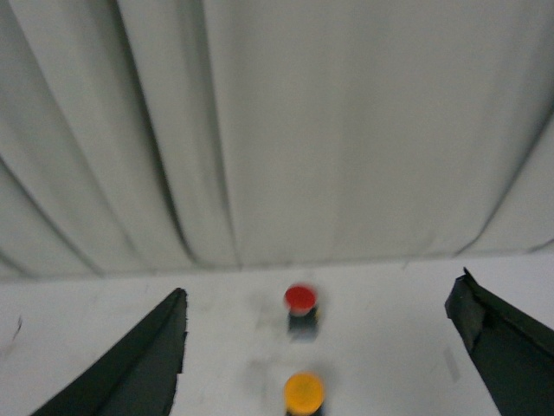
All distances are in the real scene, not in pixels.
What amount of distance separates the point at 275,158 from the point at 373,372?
26.6 cm

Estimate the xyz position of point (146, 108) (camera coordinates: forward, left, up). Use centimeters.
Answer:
(34.4, 13.1, 10.4)

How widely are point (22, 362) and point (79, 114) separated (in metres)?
0.340

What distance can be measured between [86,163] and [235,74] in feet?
0.699

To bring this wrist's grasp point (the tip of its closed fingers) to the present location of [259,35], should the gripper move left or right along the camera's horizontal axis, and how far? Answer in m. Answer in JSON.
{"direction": "left", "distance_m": 0.023}

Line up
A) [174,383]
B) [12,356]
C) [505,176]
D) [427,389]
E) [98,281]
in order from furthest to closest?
[98,281]
[12,356]
[505,176]
[427,389]
[174,383]

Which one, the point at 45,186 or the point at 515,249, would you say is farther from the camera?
the point at 515,249

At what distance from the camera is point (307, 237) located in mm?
487

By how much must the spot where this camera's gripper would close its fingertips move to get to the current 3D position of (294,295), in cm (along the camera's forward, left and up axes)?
(29.1, -1.2, -7.2)

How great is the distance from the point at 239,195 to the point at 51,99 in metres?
0.215

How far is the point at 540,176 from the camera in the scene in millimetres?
402

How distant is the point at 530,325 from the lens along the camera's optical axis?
0.078m

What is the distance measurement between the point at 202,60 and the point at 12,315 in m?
0.472

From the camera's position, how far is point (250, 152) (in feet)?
1.205

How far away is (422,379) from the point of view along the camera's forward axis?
0.379 meters

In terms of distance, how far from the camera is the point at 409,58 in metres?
0.309

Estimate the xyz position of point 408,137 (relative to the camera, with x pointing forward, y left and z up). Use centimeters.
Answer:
(36.6, -13.9, 8.0)

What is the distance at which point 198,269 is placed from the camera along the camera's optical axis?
0.524 metres

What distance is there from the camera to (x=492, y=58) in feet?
1.025

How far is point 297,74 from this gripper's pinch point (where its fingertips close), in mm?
260

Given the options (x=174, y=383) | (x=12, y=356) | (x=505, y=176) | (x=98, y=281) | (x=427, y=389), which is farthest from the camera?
(x=98, y=281)

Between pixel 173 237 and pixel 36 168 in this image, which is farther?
pixel 173 237

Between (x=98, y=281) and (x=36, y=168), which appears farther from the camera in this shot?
(x=98, y=281)

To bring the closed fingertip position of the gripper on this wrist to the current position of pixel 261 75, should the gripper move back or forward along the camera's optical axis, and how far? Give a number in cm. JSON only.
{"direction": "forward", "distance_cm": 21.1}

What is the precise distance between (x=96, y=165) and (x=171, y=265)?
0.668 ft

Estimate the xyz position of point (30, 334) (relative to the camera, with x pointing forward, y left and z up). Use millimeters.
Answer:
(473, 342, -170)

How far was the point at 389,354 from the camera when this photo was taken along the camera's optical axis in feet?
1.320
